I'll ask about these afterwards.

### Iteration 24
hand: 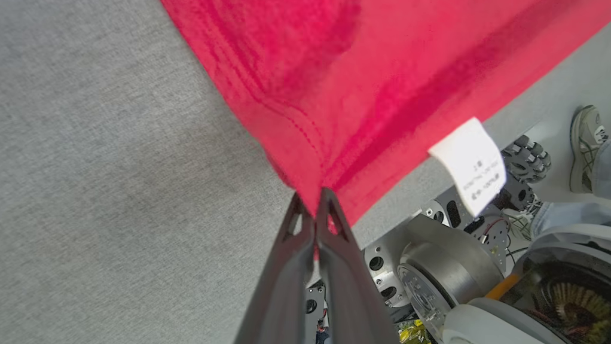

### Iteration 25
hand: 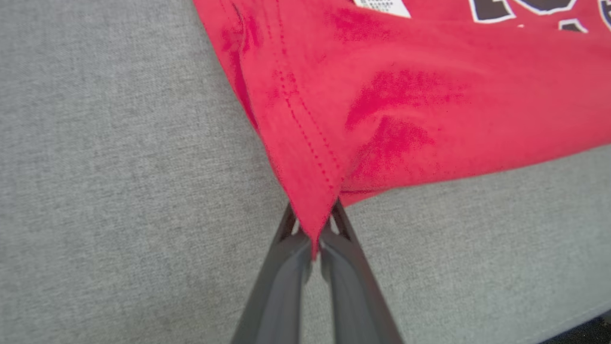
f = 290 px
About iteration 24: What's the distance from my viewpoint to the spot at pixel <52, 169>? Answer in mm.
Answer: Estimated at 137 millimetres.
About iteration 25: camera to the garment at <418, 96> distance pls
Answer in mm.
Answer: 139 millimetres.
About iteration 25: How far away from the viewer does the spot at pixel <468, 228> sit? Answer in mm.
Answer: Estimated at 147 millimetres.
